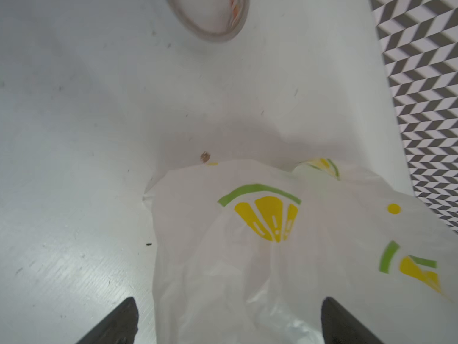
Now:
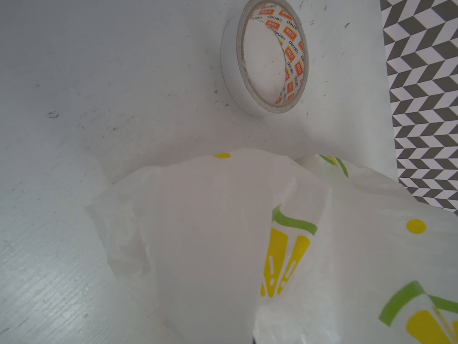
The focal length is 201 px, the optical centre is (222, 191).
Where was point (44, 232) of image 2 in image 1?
[24, 191]
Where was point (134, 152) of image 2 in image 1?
[85, 111]
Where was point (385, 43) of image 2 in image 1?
out of view
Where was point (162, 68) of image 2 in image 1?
[88, 22]
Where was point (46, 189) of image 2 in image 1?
[14, 155]
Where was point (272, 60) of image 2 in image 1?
out of view
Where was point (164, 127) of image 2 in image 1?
[107, 82]
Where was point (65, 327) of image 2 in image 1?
[66, 264]
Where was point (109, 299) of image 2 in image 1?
[97, 240]
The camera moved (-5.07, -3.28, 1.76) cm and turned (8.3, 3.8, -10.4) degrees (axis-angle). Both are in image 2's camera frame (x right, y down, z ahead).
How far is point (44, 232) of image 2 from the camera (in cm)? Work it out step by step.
In image 1: (24, 191)
Lens distortion: small
Without the rotation = (24, 191) rotated by (-8.3, -3.8, 10.4) degrees = (-3, 181)
Shift in y = 181 - 232 = -51 px
Pixels from centre = 181 - 191 = -10 px
Depth = (focal length * move down - pixels from centre * move ahead) / shift = (201 * (-3.28) - (-10) * 1.76) / (-51) = (-659.28 - (-17.6)) / (-51) = -641.68 / (-51) = 12.6 cm
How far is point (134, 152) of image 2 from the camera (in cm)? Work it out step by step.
In image 1: (85, 111)
Lens distortion: small, but non-square pixels can throw off triangulation
Estimated depth: about 15.6 cm
